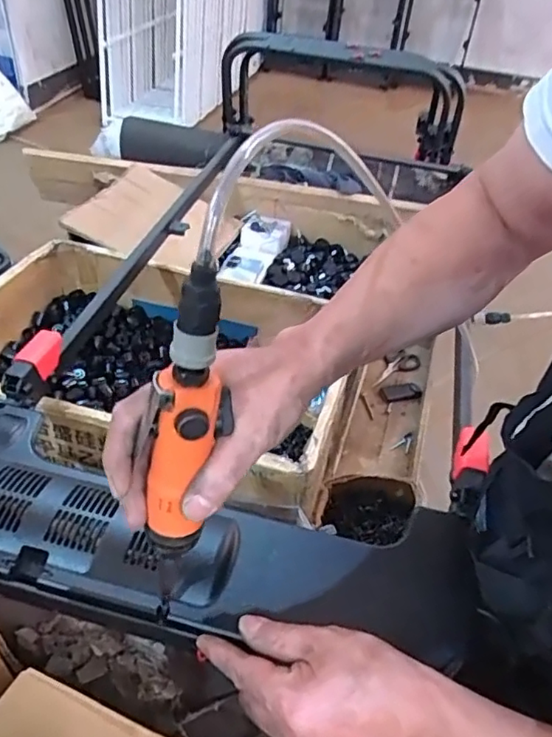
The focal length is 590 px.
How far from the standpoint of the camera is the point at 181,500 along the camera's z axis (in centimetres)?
36.4

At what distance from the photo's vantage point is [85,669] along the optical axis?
1.588 feet

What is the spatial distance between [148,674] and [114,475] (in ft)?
0.686

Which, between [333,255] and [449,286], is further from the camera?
[333,255]

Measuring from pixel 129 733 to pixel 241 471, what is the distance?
7.47 inches

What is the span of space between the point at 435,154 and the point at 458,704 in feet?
3.782

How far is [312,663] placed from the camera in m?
0.401

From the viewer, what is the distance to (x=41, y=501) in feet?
1.656

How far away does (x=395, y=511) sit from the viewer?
78.6 cm

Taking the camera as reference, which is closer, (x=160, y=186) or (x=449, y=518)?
(x=449, y=518)

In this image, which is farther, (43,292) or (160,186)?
(160,186)

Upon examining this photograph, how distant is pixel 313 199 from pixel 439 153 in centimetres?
32.9

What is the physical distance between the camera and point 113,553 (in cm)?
48.1

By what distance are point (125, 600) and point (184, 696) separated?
0.304 feet

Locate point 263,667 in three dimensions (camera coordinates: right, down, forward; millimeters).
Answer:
(-8, 204, 402)

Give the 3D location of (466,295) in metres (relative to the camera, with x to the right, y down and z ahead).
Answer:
(0.154, -0.059, 0.476)

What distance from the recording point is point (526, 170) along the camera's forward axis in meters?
0.437

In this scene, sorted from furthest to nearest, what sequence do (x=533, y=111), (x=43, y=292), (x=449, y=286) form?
(x=43, y=292), (x=449, y=286), (x=533, y=111)

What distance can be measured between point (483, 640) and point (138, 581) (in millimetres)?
321

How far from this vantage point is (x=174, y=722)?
0.461 metres

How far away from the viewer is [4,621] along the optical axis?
1.601ft

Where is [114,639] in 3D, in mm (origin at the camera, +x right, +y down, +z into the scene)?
(-131, 219, 476)

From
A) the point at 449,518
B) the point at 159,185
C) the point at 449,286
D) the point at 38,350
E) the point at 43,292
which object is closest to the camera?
the point at 449,286
